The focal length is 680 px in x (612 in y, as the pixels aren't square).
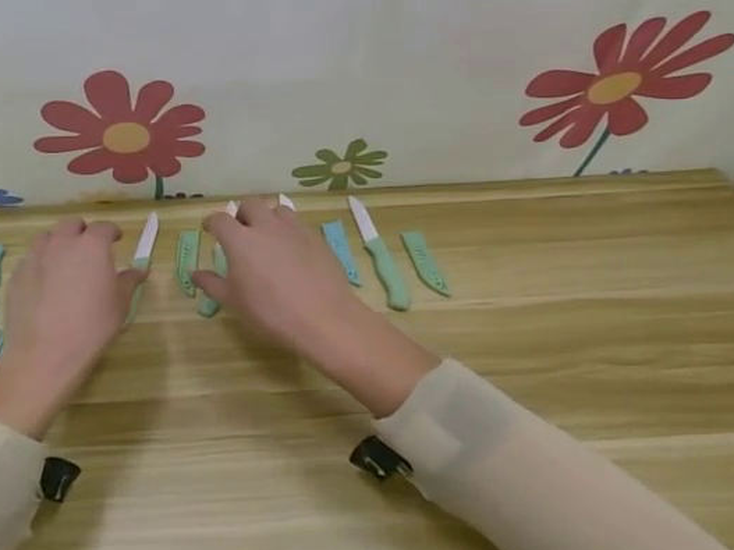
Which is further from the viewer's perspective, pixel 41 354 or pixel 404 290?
pixel 404 290

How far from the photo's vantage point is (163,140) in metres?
0.581

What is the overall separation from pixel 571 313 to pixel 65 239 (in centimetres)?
42.8

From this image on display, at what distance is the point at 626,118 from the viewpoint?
2.267 feet

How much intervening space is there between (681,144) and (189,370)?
1.751 feet

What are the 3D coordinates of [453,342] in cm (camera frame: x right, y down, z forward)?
(6.9, 6.2, 60.3)

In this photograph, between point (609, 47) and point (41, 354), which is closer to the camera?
point (41, 354)

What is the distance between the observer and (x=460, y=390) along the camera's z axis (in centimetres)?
42.5

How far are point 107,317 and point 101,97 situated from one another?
8.45 inches

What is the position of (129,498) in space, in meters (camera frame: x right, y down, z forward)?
(-0.169, 0.179, 0.482)

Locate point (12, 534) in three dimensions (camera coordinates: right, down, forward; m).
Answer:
(-0.200, 0.165, 0.368)

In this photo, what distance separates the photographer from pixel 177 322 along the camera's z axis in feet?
1.907

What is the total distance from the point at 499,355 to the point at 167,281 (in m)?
0.291

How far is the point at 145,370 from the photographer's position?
54.9 cm

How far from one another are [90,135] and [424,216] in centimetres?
32.9

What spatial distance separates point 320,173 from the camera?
67.4 centimetres

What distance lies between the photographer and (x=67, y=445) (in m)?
0.499

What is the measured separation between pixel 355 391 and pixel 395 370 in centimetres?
3.0

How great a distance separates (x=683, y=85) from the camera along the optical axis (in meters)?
0.662

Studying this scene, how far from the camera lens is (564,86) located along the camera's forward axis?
0.623m
